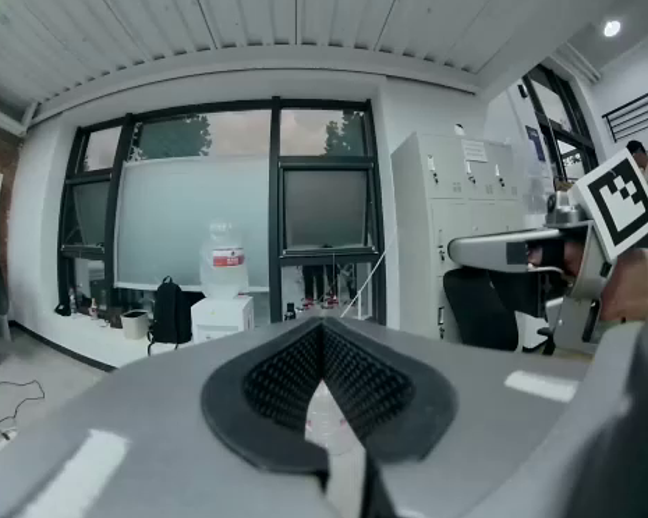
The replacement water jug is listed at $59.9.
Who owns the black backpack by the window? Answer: The photo can't show who owns the backpack.
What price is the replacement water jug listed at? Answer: $59.9
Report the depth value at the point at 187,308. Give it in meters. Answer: Roughly 1.59 meters.
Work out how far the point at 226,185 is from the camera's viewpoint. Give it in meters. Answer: Roughly 1.70 meters.
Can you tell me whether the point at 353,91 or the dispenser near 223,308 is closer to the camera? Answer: The dispenser near 223,308.
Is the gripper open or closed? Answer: The gripper's fingers meet at the far end, with something clear showing in the gap between them, so it looks closed around an object.
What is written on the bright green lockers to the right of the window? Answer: The lockers aren't bright green; they are a pale grey or white.
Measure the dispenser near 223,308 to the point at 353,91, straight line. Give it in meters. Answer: Roughly 2.08 meters.
